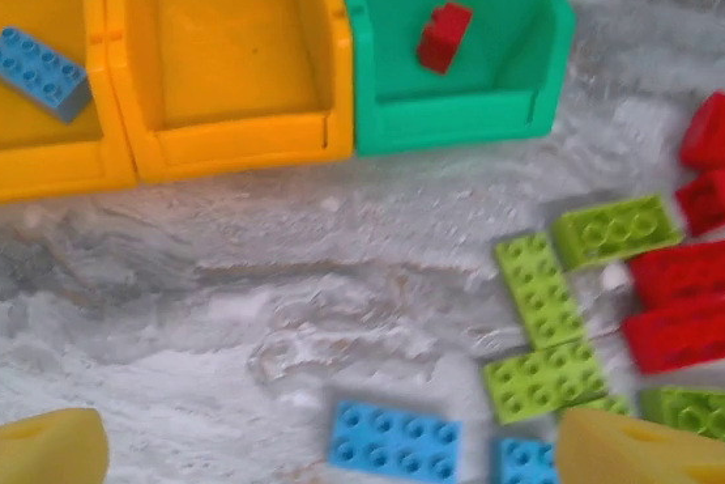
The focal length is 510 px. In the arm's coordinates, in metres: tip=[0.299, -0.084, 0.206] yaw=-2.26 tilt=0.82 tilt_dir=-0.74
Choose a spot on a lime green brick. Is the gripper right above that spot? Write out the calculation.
Lime green brick: at (605, 233)
Where the gripper would land: (308, 441)
Offset right in the picture: about 0.169 m
Offset up in the picture: about 0.112 m
Picture right, in the arm's axes = (cos(yaw), sin(yaw)) = (cos(-2.26), sin(-2.26)) = (-0.636, -0.772)
Picture up, in the arm's axes = (-sin(yaw), cos(yaw)) = (0.772, -0.636)
Move = offset right * picture right + offset up * picture up = 0.169 * (-0.636, -0.772) + 0.112 * (0.772, -0.636) = (-0.021, -0.202) m
New position = tip + move = (0.299, -0.084) + (-0.021, -0.202) = (0.278, -0.286) m
Distance to move = sqrt((-0.021)^2 + (-0.202)^2) = 0.203 m
Lined up (within 0.02 m)? 0.203 >= 0.02, so no
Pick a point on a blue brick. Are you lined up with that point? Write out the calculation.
Blue brick: at (378, 440)
Where the gripper would land: (308, 441)
Offset right in the picture: about 0.034 m
Offset up in the picture: about 0.001 m
Picture right, in the arm's axes = (cos(yaw), sin(yaw)) = (cos(-2.26), sin(-2.26)) = (-0.636, -0.772)
Picture up, in the arm's axes = (-sin(yaw), cos(yaw)) = (0.772, -0.636)
Move = offset right * picture right + offset up * picture up = 0.034 * (-0.636, -0.772) + 0.001 * (0.772, -0.636) = (-0.021, -0.027) m
New position = tip + move = (0.299, -0.084) + (-0.021, -0.027) = (0.278, -0.111) m
Distance to move = sqrt((-0.021)^2 + (-0.027)^2) = 0.034 m
Lined up (within 0.02 m)? 0.034 >= 0.02, so no
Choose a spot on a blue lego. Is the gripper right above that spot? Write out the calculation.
Blue lego: at (45, 76)
Where the gripper would land: (308, 441)
Offset right in the picture: about -0.164 m
Offset up in the picture: about 0.205 m
Picture right, in the arm's axes = (cos(yaw), sin(yaw)) = (cos(-2.26), sin(-2.26)) = (-0.636, -0.772)
Picture up, in the arm's axes = (-sin(yaw), cos(yaw)) = (0.772, -0.636)
Move = offset right * picture right + offset up * picture up = -0.164 * (-0.636, -0.772) + 0.205 * (0.772, -0.636) = (0.263, -0.004) m
New position = tip + move = (0.299, -0.084) + (0.263, -0.004) = (0.562, -0.088) m
Distance to move = sqrt(0.263^2 + (-0.004)^2) = 0.263 m
Lined up (within 0.02 m)? 0.263 >= 0.02, so no
